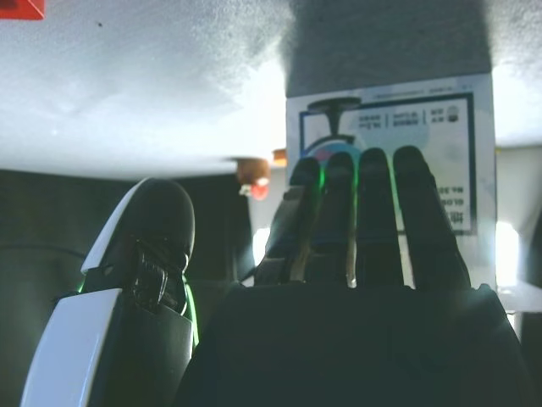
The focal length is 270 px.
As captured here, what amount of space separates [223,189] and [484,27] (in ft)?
1.730

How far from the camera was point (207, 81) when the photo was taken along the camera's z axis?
0.559ft

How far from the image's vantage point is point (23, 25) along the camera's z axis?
11.3 centimetres

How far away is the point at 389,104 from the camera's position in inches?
6.70

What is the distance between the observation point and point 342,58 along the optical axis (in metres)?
0.144

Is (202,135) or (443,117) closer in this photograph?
(443,117)

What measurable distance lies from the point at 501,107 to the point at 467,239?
0.132m

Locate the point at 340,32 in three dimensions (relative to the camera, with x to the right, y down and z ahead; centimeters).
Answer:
(2.4, -8.0, 12.3)

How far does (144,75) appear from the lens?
160 mm

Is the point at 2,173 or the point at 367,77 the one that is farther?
the point at 2,173

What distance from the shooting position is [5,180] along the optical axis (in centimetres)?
47.7

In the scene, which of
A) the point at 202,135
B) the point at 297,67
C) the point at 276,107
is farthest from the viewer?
the point at 202,135

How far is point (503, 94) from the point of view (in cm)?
19.1

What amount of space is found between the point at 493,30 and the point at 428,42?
0.089 ft

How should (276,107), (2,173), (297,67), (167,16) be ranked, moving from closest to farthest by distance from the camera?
(167,16)
(297,67)
(276,107)
(2,173)

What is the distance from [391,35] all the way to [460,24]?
2.8 cm

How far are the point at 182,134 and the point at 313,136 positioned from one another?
170 mm

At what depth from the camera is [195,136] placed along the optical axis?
0.966ft

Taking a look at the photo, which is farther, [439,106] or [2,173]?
[2,173]

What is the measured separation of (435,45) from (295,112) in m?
0.088

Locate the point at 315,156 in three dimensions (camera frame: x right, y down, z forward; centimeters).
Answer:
(1.9, -3.6, 18.1)

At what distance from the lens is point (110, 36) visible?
4.81 inches

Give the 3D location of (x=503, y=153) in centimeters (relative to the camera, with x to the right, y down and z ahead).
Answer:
(32.0, -8.5, 40.2)
